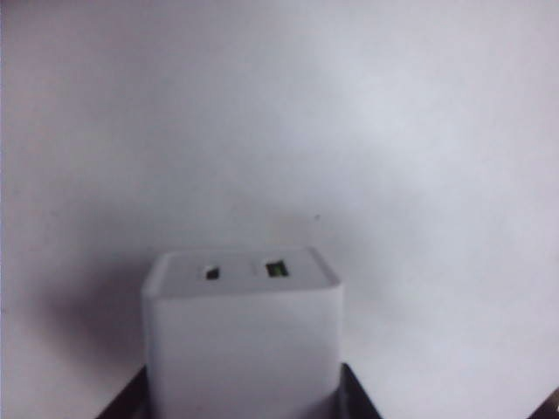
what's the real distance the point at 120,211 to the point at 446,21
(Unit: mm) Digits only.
117
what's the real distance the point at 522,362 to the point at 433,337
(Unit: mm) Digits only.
34
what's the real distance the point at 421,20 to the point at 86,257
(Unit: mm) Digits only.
127
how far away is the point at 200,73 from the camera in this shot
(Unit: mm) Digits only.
120
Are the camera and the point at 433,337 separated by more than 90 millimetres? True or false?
True.
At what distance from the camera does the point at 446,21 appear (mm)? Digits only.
124
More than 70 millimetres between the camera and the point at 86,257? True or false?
True.
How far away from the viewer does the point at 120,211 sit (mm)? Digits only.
123
